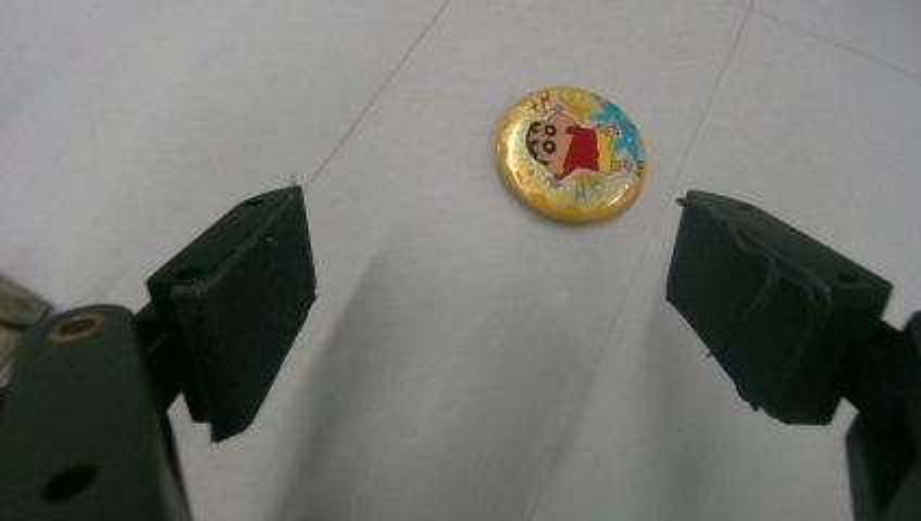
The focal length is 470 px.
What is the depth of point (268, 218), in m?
0.085
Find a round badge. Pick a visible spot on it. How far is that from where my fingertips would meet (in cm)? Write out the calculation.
Where the fingertips would meet: pixel (481, 240), depth ~ 10.8 cm
Round badge: pixel (570, 153), depth ~ 13.3 cm
Forward = object depth - fingertip depth = 13.3 - 10.8 = 2.5 cm
Right of the fingertips ~ 2.6 cm
Down from the fingertips ~ -2.6 cm
Straight-line distance = sqrt(forward**2 + right**2 + down**2) = sqrt(2.5**2 + 2.6**2 + (-2.6)**2) = 4.4 cm
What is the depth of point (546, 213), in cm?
13.0
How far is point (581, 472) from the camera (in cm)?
11.2
